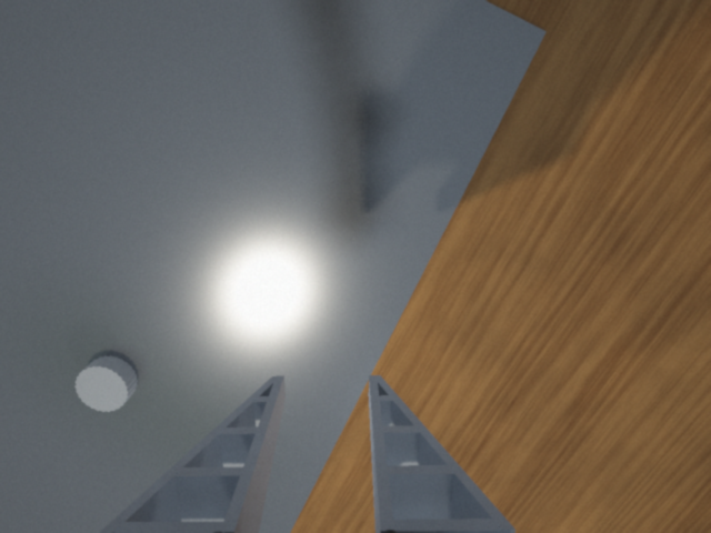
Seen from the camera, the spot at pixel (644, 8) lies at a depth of 22.4 centimeters.
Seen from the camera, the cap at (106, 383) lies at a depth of 27.9 centimeters.
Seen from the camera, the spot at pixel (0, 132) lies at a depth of 24.7 centimeters.
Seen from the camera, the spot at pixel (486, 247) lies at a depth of 26.3 centimeters.
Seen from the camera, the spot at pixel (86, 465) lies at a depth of 31.5 centimeters.
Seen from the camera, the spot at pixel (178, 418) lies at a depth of 30.2 centimeters.
